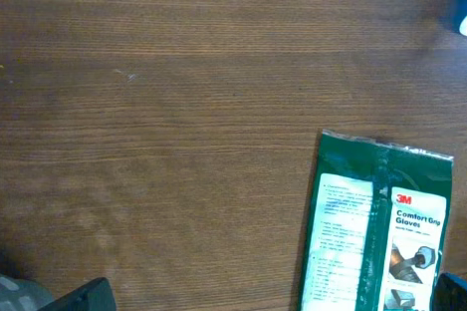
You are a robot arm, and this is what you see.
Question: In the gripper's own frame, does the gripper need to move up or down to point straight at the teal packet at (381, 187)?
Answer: down

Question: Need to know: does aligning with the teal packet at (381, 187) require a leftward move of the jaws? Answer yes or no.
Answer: no

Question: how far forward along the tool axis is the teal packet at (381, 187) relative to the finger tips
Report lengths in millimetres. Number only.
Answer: 210

